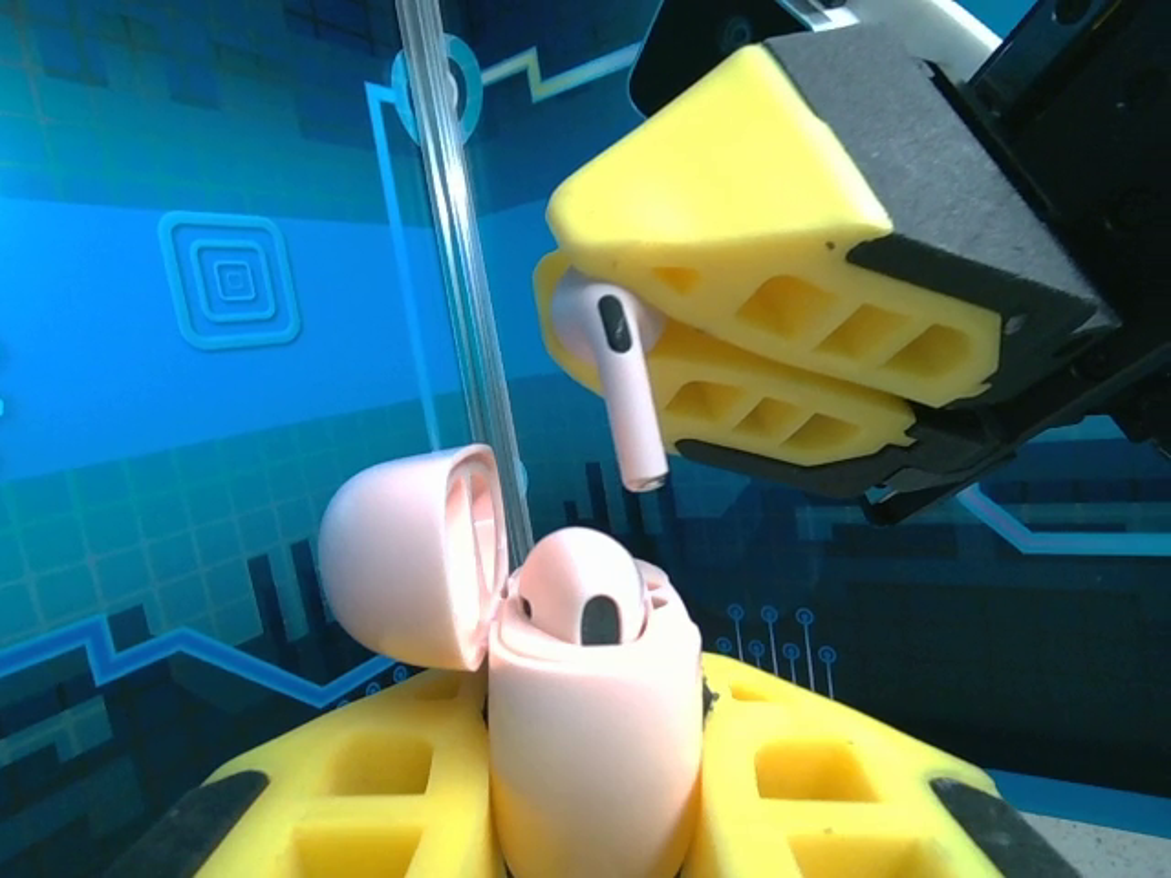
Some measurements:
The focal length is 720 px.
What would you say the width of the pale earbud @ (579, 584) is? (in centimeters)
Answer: Approximately 1.3cm.
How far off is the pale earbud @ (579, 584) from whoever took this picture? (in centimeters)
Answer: Approximately 6.6cm.
